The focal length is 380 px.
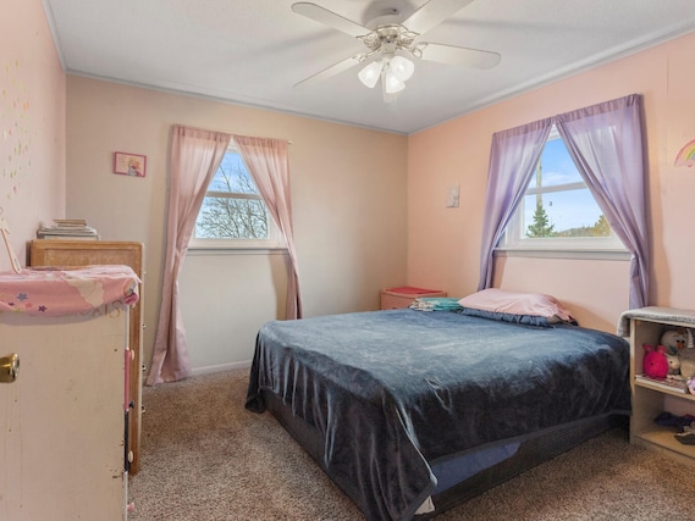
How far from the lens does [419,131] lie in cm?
430

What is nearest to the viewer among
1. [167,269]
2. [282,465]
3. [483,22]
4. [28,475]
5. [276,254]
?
[28,475]

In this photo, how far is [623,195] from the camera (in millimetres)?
2574

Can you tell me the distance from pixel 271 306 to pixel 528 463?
2445 millimetres

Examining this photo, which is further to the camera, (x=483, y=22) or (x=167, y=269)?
(x=167, y=269)

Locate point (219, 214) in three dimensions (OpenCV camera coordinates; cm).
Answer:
(-119, -43, 349)

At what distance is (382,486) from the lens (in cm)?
140

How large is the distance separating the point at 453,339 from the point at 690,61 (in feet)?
7.16

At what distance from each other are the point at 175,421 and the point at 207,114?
2.50 m

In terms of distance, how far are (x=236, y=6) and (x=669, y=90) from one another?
265 centimetres

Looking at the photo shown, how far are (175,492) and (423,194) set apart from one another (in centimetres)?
351

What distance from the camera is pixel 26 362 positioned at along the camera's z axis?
3.46ft

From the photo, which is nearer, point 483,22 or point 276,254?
point 483,22

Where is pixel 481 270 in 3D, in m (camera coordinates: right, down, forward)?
(1.20, 0.09, 3.46)

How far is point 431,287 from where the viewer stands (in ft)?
13.6

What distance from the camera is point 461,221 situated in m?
3.78

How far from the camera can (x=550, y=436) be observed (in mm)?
1976

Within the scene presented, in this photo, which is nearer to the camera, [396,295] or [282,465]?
[282,465]

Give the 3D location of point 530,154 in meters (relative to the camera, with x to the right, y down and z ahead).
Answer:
(1.47, -0.86, 3.13)

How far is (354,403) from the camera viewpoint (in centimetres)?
157

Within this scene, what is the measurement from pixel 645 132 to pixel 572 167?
0.52m

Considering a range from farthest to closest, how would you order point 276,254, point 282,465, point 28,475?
point 276,254 > point 282,465 > point 28,475

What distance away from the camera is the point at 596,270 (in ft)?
9.08
